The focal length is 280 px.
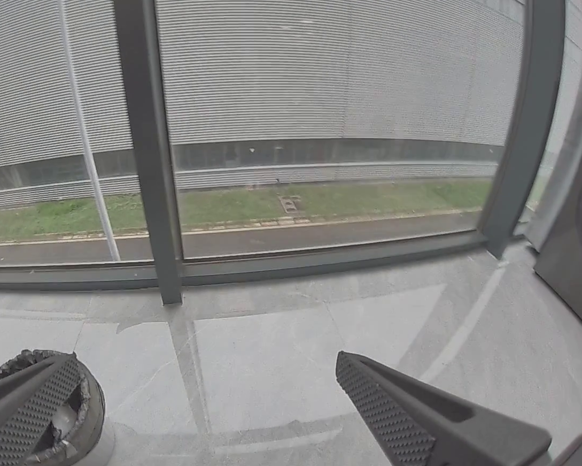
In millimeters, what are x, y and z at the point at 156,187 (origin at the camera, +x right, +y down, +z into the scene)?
(-327, -113, 622)

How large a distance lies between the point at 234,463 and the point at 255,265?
61.6cm

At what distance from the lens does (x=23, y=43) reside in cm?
39.0

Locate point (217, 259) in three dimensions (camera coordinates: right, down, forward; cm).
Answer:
(-25.9, 9.6, 96.7)

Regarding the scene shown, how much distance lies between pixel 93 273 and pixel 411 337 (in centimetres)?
109.9

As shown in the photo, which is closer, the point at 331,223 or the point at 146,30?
the point at 146,30

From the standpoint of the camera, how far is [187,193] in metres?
0.797

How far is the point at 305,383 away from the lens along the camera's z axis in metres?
0.696

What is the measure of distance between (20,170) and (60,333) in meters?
0.542

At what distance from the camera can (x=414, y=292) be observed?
104.0 cm

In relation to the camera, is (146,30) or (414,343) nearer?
(146,30)

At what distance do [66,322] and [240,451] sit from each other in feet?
2.179

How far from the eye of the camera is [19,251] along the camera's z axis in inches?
27.12

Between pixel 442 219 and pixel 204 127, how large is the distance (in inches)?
43.14

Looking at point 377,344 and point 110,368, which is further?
point 377,344

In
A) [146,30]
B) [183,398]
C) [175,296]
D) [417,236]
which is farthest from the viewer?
[417,236]

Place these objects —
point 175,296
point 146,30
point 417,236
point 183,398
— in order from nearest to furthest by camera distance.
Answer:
point 146,30 < point 183,398 < point 175,296 < point 417,236

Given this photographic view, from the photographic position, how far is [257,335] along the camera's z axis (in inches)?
31.54

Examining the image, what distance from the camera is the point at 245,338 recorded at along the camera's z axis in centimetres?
78.6

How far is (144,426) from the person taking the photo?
0.511 meters

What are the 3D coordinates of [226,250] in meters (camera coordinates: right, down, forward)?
(-0.224, 0.065, 0.969)

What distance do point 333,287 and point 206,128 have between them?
0.685 metres

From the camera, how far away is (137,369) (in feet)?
2.047
